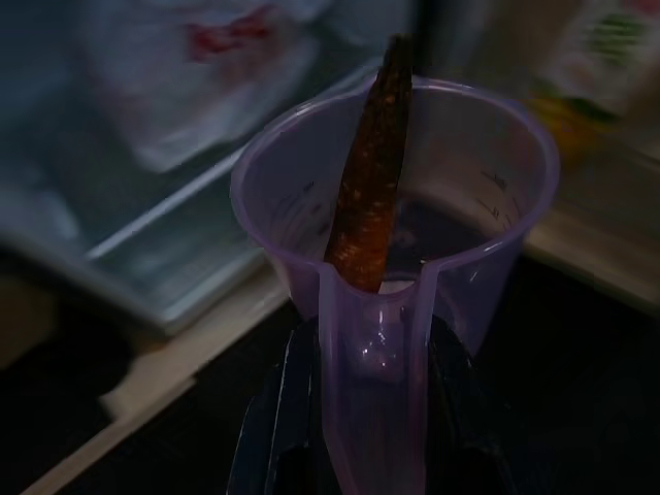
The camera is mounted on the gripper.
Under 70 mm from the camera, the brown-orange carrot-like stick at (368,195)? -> No.
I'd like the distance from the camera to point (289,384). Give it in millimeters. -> 76 mm.
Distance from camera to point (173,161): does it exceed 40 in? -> No.
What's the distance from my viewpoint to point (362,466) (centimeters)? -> 9.8 cm.
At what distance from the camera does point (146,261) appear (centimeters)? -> 46.2 cm.
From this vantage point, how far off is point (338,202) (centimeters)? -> 12.9 cm.
